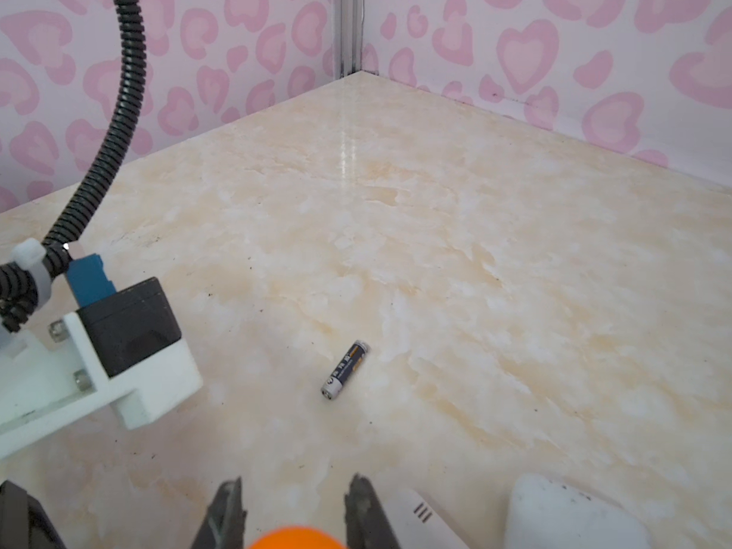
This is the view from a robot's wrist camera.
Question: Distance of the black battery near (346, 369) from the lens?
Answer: Close to 25.5 centimeters.

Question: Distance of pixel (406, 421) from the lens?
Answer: Close to 24.3 centimeters.

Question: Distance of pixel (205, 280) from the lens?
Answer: Close to 31.4 centimeters.

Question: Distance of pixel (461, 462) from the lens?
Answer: Close to 22.9 centimeters.

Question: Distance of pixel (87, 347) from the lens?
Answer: Close to 11.7 centimeters.

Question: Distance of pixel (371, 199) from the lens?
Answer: Close to 40.1 centimeters.

